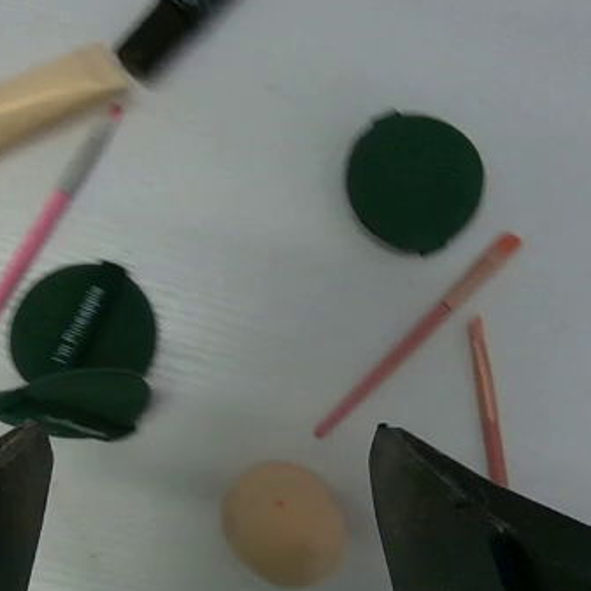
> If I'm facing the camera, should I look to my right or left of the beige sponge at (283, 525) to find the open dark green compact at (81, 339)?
right
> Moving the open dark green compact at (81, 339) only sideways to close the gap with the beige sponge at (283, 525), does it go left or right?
right
